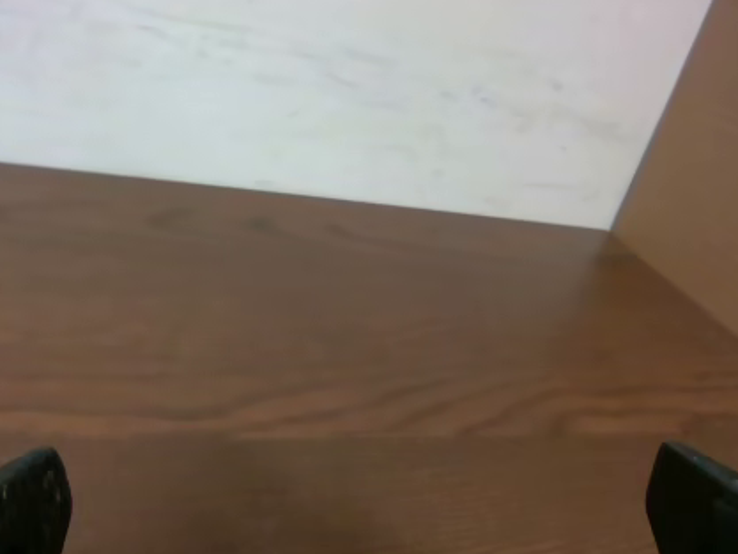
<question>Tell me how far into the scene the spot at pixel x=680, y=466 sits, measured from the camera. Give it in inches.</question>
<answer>about 3.4 in</answer>
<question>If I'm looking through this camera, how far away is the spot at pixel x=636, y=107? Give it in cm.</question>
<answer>about 64.6 cm</answer>
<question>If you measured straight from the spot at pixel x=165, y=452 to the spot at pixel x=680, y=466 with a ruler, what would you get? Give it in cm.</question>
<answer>about 25.1 cm</answer>
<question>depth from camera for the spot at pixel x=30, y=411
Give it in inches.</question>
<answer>about 11.2 in</answer>
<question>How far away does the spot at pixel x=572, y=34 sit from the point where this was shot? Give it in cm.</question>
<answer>about 58.9 cm</answer>
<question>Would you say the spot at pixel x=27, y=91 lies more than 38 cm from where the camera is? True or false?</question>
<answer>true</answer>
